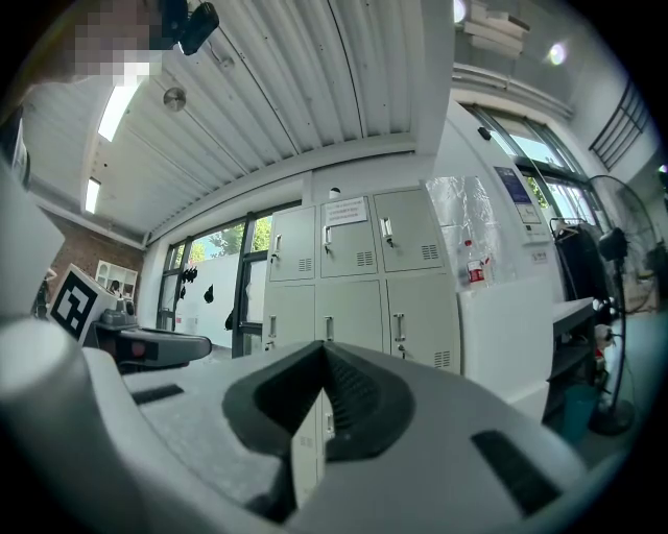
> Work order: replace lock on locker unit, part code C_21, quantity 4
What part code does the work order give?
C_21
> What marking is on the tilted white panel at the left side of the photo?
It has a black and white square pattern that looks like a fiducial marker.
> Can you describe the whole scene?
This is a fisheye view of a bright indoor room with a white ribbed ceiling, large dark-framed windows and a set of pale metal lockers in the middle. A bottle with a red label stands to the right of the lockers, with a standing fan and dark clothing farther right. Pale gripper parts with black pads fill the foreground.
> So how far away from us is the locker cabinet at pixel 355,282 in this picture? [metres]
0.68 meters
> Let me know the depth of point 208,251. [metres]
2.21 meters
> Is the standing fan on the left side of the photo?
No, the standing fan is on the right side.
> Report the point-to-point distance between the locker cabinet at pixel 355,282 and point 208,251. [metres]
2.55 meters
